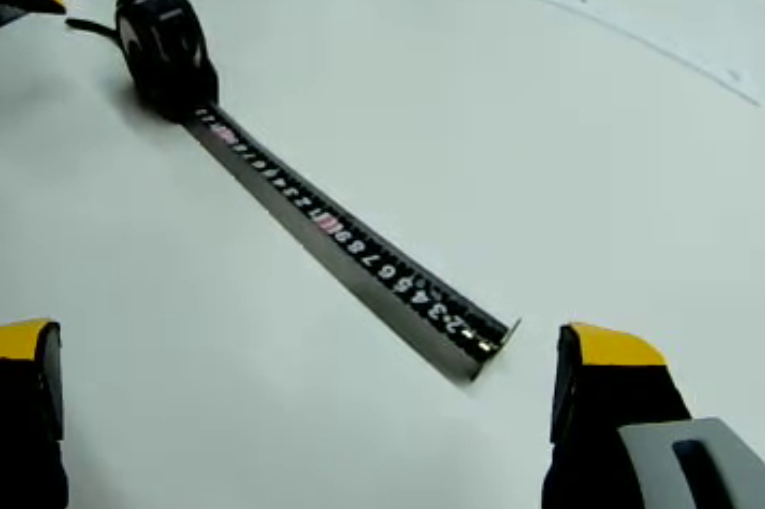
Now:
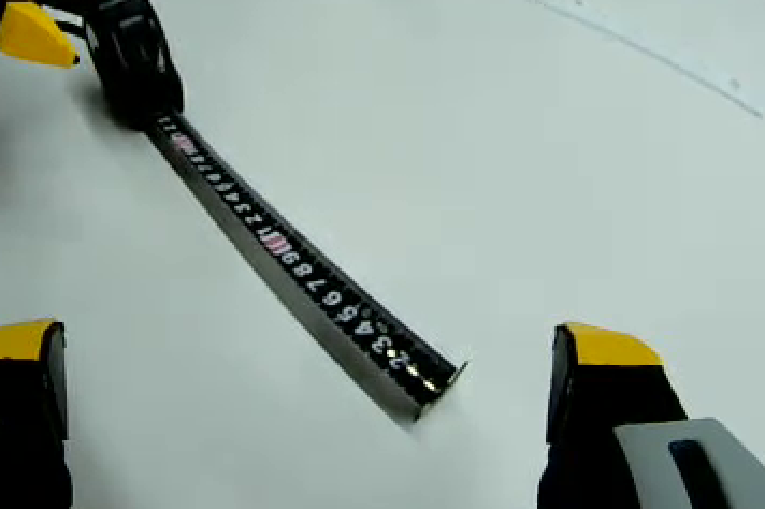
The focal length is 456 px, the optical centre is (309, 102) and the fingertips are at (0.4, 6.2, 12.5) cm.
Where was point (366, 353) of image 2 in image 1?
[424, 319]
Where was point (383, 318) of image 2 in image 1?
[436, 287]
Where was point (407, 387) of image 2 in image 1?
[465, 348]
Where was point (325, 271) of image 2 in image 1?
[377, 247]
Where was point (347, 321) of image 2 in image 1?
[403, 291]
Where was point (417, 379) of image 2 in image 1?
[473, 340]
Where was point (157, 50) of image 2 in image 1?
[196, 43]
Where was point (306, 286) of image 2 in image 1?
[361, 261]
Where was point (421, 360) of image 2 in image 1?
[475, 324]
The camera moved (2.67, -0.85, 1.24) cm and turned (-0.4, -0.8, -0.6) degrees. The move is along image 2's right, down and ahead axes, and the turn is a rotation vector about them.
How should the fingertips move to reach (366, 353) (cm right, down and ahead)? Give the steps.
Same point in image 1: (424, 319)
Lens distortion: too large to triangulate
Depth by eye ~ 15.7 cm
Right of the camera ~ 2.2 cm
Down from the camera ~ 9.7 cm
From the fingertips = (right, down, depth) - fingertips = (2.2, 9.7, 15.7) - (0.4, 6.2, 12.5) = (1.8, 3.5, 3.2) cm
Would closing now pinch that exact spot? no
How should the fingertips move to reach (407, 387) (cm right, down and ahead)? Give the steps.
Same point in image 1: (465, 348)
Lens distortion: too large to triangulate
Depth by eye ~ 14.4 cm
Right of the camera ~ 3.7 cm
Down from the camera ~ 10.7 cm
From the fingertips = (right, down, depth) - fingertips = (3.7, 10.7, 14.4) - (0.4, 6.2, 12.5) = (3.3, 4.5, 1.9) cm
Would closing now pinch that exact spot? no
